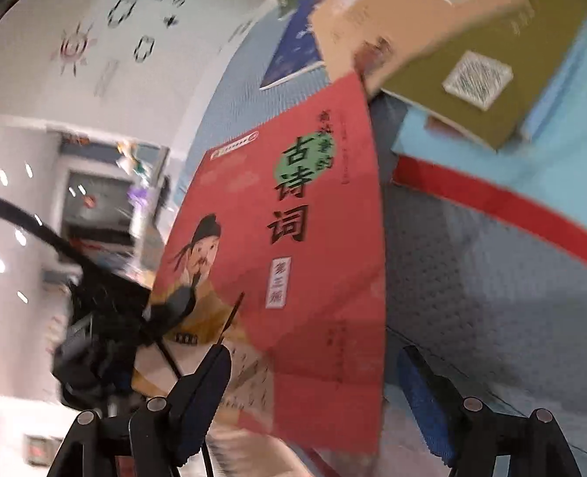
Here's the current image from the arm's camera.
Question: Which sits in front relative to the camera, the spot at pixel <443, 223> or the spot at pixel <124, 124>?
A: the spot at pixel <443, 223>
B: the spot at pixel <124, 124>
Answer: A

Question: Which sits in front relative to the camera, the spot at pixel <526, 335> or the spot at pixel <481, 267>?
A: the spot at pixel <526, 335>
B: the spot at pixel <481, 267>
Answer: A

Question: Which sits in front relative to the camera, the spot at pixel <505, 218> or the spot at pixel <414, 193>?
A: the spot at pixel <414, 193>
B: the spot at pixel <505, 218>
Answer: B

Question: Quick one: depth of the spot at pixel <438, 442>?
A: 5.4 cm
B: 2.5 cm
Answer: A

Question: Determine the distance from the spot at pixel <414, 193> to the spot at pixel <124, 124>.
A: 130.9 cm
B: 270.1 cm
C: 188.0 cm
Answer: C

